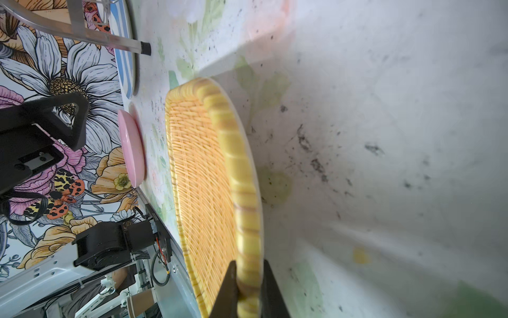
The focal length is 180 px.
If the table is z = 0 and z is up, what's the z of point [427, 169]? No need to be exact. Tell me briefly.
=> Measured up from the table, point [427, 169] is at 0 inches.
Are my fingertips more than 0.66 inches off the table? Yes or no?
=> Yes.
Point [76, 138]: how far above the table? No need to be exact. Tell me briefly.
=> Point [76, 138] is 4 inches above the table.
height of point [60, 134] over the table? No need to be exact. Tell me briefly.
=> Measured up from the table, point [60, 134] is at 5 inches.
